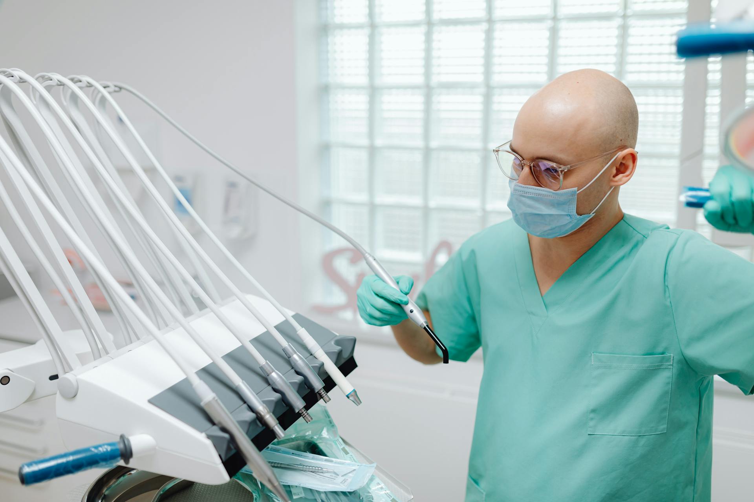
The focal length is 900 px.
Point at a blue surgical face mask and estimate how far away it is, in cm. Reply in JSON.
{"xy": [549, 208], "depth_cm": 120.4}
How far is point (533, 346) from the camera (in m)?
1.28
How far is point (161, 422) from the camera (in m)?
0.95
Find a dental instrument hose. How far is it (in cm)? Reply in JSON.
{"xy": [369, 257], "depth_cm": 122.1}
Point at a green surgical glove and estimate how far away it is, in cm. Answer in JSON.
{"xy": [383, 300], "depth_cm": 124.0}
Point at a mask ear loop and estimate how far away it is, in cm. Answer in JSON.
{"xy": [595, 178], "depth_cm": 119.3}
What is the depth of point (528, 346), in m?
1.29
